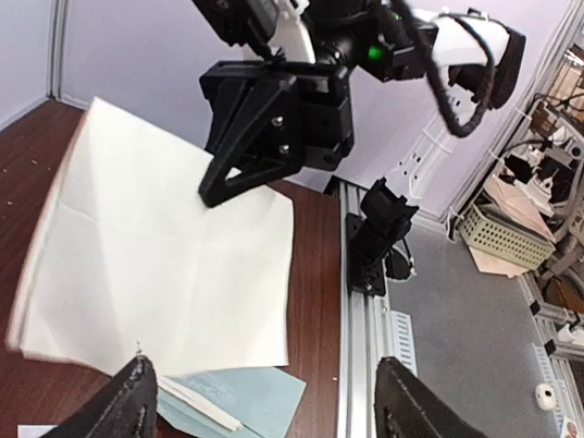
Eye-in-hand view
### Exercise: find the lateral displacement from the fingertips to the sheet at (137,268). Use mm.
64 to the left

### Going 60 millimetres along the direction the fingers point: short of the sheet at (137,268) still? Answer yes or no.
Yes.

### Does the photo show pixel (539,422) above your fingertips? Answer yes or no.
No.

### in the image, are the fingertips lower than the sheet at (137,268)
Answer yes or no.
Yes.

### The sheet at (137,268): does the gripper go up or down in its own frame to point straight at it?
down

